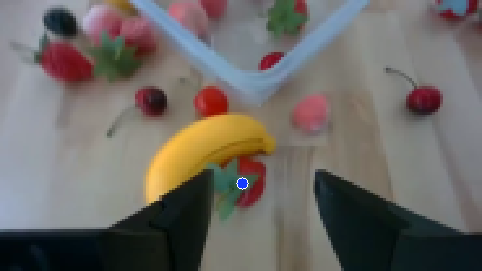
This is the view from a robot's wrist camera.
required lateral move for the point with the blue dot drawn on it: left
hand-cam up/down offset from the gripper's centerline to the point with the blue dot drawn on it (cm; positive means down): 2
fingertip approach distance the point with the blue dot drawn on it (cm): 3
